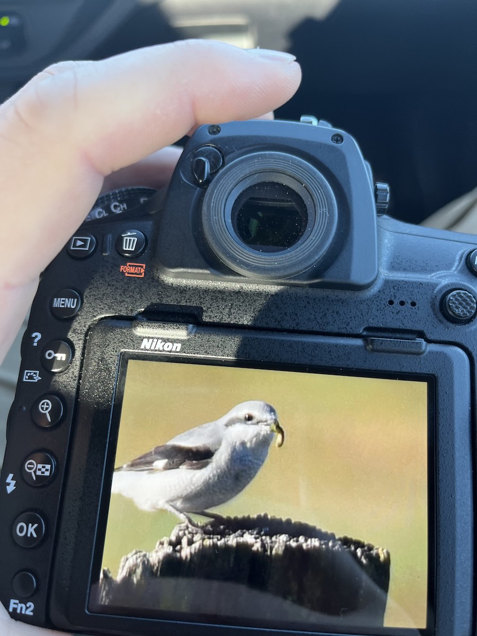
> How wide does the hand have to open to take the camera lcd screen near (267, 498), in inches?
Approximately 2.6 inches.
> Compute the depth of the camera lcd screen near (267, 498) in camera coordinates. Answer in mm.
Estimated at 175 millimetres.
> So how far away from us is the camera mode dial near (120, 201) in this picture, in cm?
Estimated at 20.0 centimetres.
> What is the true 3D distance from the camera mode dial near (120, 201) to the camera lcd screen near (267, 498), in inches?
The distance is about 3.0 inches.
